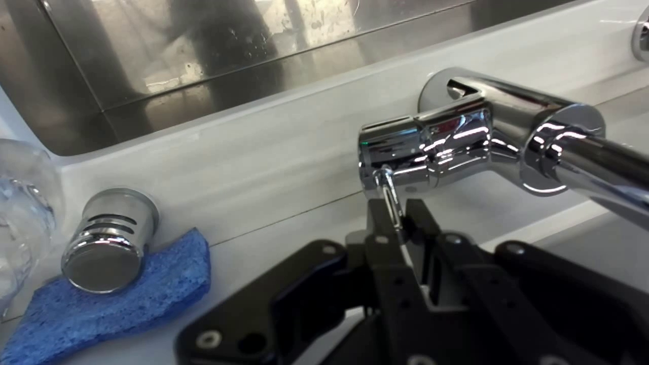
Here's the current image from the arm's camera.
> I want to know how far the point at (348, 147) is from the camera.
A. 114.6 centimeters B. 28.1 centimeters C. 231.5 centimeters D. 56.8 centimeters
B
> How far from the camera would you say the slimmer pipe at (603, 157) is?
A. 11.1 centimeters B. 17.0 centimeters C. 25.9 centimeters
B
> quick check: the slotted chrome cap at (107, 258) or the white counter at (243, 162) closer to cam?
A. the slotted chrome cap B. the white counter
A
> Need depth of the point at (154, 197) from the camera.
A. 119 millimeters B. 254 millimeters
B
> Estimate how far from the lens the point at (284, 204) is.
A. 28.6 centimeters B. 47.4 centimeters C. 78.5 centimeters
A
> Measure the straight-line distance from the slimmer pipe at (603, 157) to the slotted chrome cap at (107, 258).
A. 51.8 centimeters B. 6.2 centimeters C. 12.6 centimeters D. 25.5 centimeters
D
